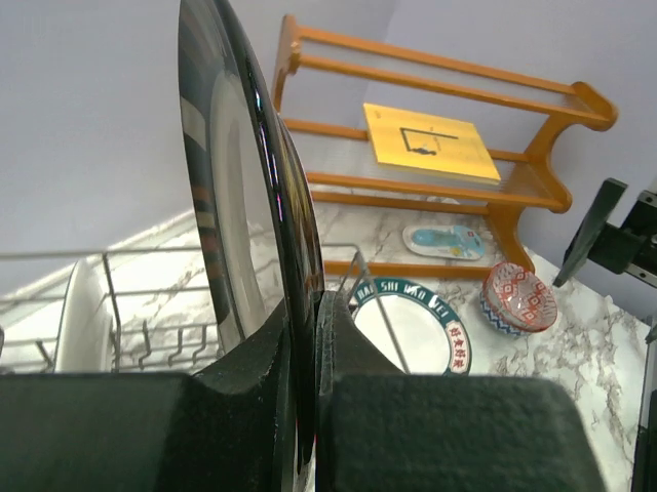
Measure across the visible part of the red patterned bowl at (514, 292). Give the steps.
Physical size ≈ 11.6 cm
Opposite edges: (489, 274), (551, 324)
Apparent size = √((551 - 489)² + (324 - 274)²) = 80 px
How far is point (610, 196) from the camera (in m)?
0.413
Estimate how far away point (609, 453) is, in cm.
55.0
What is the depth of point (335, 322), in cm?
10.9
